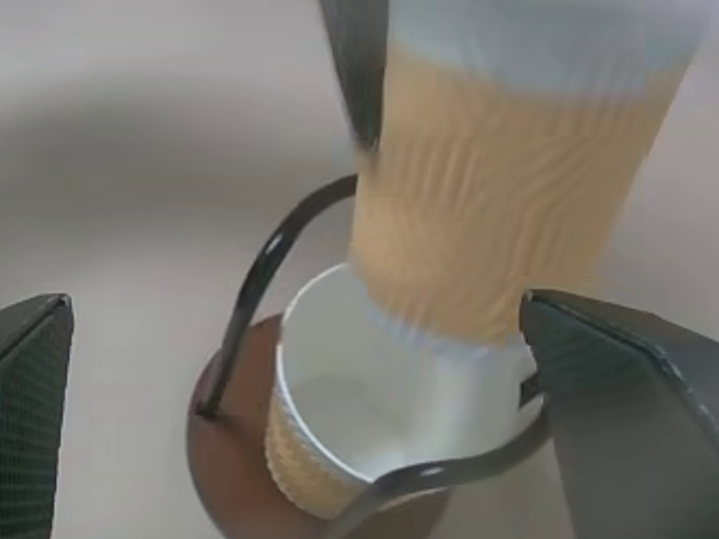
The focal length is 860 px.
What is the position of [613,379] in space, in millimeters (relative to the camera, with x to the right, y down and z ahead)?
(24, 10, 88)

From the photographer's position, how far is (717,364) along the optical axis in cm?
8.3

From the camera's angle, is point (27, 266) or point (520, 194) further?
point (27, 266)

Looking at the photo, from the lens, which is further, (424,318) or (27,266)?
(27,266)

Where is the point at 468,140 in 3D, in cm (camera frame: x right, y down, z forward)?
(2.1, -2.6, 17.6)

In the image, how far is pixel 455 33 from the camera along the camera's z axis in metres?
0.16

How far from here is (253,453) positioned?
0.32m

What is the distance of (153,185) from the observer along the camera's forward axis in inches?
14.44

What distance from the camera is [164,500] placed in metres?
0.31

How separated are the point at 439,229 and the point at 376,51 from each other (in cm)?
4.3

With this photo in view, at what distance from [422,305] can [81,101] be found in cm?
23.9

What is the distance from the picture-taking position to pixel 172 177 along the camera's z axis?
14.59 inches

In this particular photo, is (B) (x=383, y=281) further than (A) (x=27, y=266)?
No

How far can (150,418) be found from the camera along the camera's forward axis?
319 millimetres

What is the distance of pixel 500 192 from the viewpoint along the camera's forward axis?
183 millimetres

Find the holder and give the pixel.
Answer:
(261, 285)

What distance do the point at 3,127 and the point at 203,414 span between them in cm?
16.1

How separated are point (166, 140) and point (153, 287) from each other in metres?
0.07
